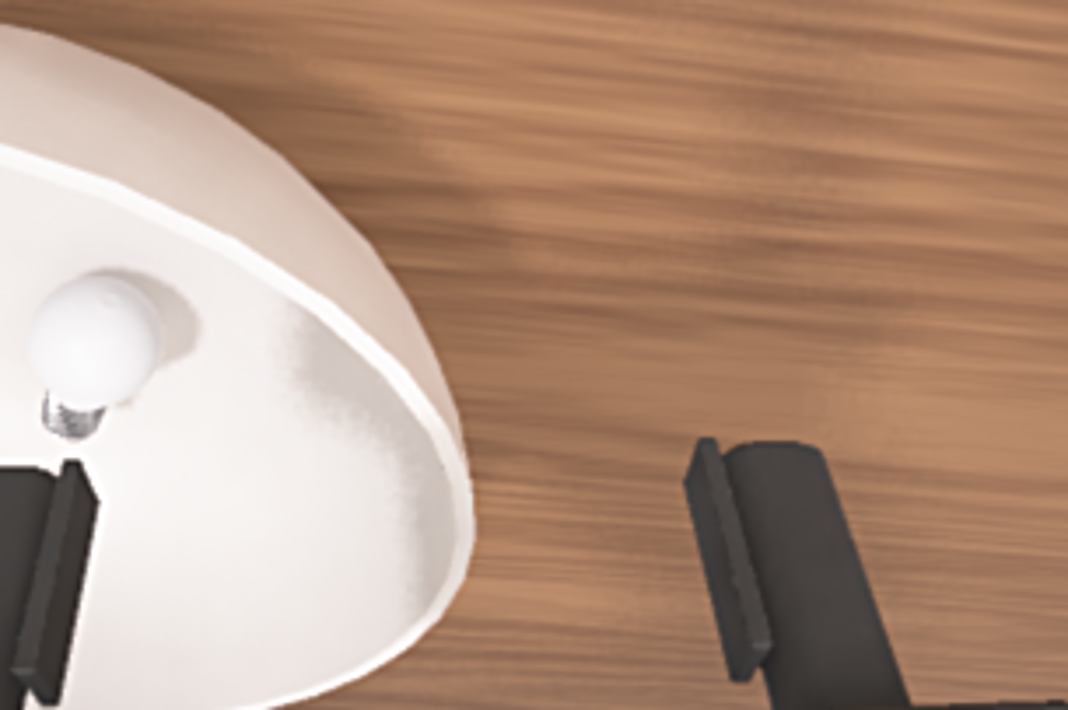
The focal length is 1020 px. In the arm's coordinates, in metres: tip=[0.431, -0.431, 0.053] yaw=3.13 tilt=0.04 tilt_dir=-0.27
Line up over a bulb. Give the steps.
Bulb: pixel (92, 351)
Going straight down, the gripper lands at: (403, 46)
Error right in the picture ≈ -0.062 m
Error up in the picture ≈ -0.052 m
Picture right, in the arm's axes = (cos(yaw), sin(yaw)) = (cos(3.13), sin(3.13)) = (-1.000, 0.012)
Picture up, in the arm's axes = (-sin(yaw), cos(yaw)) = (-0.012, -1.000)
Move = error right · picture right + error up · picture up = -0.062 · (-1.000, 0.012) + (-0.052) · (-0.012, -1.000) = (0.063, 0.051) m
New position = tip + move = (0.431, -0.431) + (0.063, 0.051) = (0.494, -0.380) m
Length of the move = √(0.063² + 0.051²) = 0.081 m
Already lined up (within 0.02 m)? 0.081 ≥ 0.02, so no
